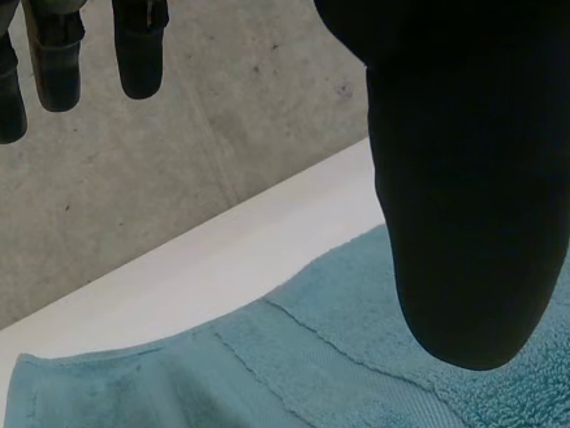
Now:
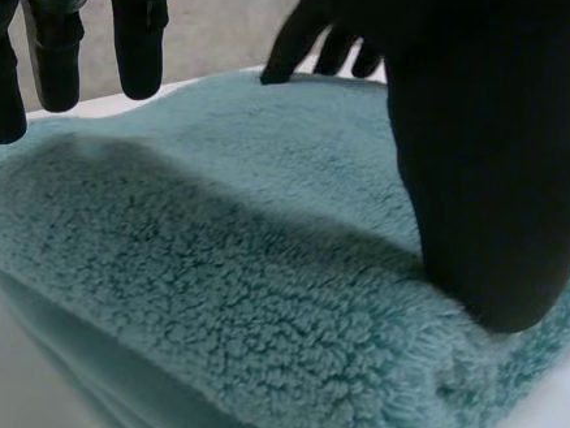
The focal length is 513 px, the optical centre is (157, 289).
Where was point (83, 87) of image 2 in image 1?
[311, 154]
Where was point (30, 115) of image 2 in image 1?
[272, 190]
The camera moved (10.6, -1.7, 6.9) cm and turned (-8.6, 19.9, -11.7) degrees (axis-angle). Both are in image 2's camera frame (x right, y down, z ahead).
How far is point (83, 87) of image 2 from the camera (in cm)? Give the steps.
Match in image 1: (311, 154)
Lens distortion: small
With the camera's turn undone = (311, 154) rotated by (8.6, -19.9, 11.7) degrees = (164, 93)
Shift in x = 164 − 83 = 81 px
Pixels from centre = 164 − 157 = 7 px
Depth = (focal length × move right − pixels from centre × move ahead) ÷ shift = (513 × 10.6 − 7 × 6.9) ÷ 81 = (5437.8 − 48.3) ÷ 81 = 5389.5 ÷ 81 = 66.5 cm
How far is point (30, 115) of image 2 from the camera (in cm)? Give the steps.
Match in image 1: (272, 190)
Lens distortion: small
With the camera's turn undone = (272, 190) rotated by (8.6, -19.9, 11.7) degrees = (119, 118)
Shift in x = 119 − 30 = 89 px
Pixels from centre = 119 − 157 = -38 px
Depth = (focal length × move right − pixels from centre × move ahead) ÷ shift = (513 × 10.6 − (-38) × 6.9) ÷ 89 = (5437.8 − (-262.2)) ÷ 89 = 5700 ÷ 89 = 64.0 cm
